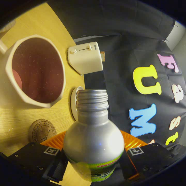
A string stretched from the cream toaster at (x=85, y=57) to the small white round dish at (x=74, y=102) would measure 0.228 metres.
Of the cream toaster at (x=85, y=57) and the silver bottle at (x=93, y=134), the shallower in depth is the silver bottle.
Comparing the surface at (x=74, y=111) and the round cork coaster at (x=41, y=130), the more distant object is the surface at (x=74, y=111).
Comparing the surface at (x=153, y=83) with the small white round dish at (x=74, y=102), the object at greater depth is the surface at (x=153, y=83).
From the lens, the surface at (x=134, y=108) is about 0.638 metres away.
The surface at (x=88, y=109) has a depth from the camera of 0.076 metres.
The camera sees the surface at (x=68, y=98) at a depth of 0.318 metres.
